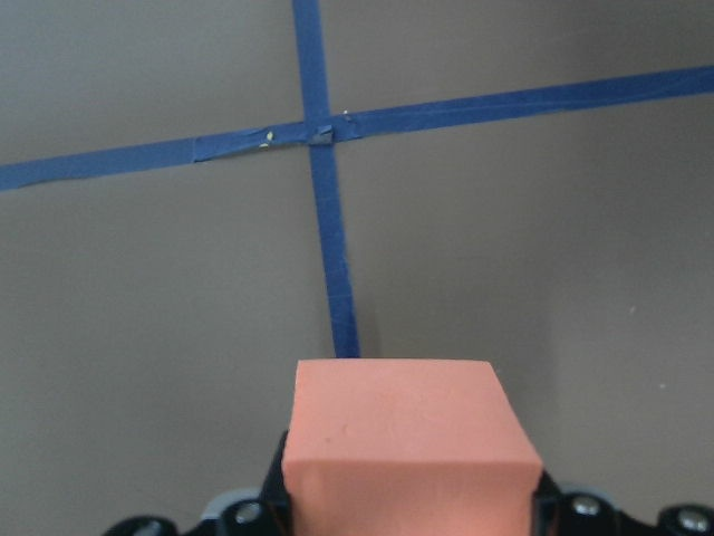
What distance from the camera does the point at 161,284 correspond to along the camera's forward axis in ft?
0.684

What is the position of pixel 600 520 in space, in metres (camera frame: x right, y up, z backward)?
(0.048, -0.050, -0.103)

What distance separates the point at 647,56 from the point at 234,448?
0.726 ft

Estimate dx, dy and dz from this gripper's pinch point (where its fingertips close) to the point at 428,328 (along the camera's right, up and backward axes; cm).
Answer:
(1.6, 3.4, -4.5)

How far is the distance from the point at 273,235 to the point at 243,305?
1.21 inches

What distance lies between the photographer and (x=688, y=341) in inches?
7.92

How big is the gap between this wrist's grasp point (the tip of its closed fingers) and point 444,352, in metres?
0.056

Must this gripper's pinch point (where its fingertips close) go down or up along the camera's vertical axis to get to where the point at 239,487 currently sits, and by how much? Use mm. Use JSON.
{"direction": "down", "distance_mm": 32}

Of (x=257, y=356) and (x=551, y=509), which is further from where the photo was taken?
(x=257, y=356)

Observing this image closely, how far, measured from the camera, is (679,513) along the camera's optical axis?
10.3cm

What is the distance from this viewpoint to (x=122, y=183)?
20.5 centimetres

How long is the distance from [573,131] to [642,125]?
25 mm

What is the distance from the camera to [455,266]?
20.2 centimetres

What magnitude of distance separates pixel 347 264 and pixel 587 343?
0.099m

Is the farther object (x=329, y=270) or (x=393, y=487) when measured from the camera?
(x=329, y=270)

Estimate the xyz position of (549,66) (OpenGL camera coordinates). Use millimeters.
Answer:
(72, 76, -194)

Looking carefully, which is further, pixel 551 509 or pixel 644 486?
pixel 644 486

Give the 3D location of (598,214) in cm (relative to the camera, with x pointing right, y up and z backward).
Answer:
(9.2, 2.1, -19.8)

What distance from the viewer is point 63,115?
204mm

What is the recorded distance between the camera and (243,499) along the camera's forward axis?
0.111 metres

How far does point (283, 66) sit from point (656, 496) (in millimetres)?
225

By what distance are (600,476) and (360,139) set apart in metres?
0.165

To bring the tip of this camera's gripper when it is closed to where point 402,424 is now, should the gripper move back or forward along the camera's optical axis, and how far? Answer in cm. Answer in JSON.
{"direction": "back", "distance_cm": 2.8}

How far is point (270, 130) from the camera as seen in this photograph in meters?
0.201

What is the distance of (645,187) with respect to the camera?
197 millimetres
